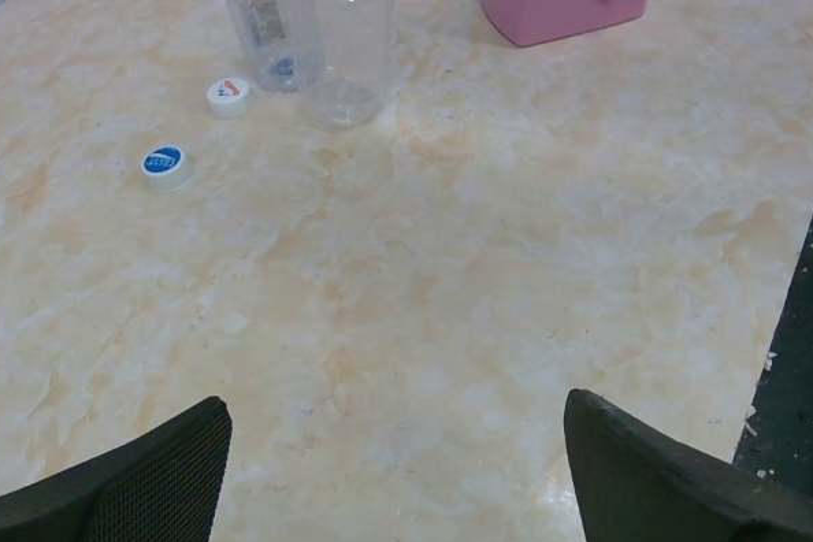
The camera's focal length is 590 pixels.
Q1. From the camera's spot, on which side of the white cap at [164, 167] should I tell someone to look for the bottle at [338, 28], right or left?
[A] left
[B] right
A1. B

Q2. Should I tell a person facing the camera to turn to their right from the bottle at [338, 28] to find the white cap at [164, 167]?
[A] yes
[B] no
A2. A

Q3. Were the photo printed and hung upside down on a wall, which of the white cap at [164, 167] or the bottle at [338, 28] would be seen nearer the floor?
[A] the white cap
[B] the bottle
A3. B

